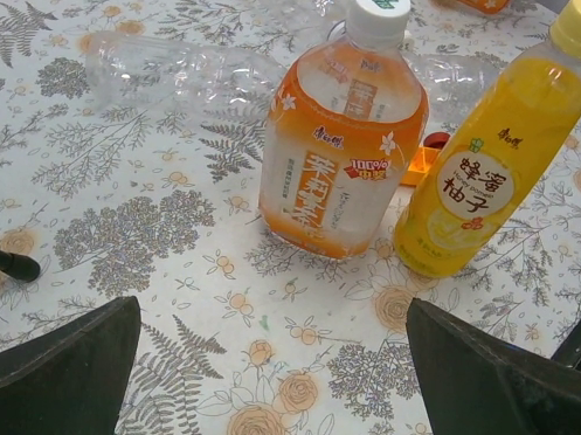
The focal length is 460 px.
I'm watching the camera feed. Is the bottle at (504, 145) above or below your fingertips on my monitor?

Above

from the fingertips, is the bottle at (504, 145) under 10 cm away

Nope

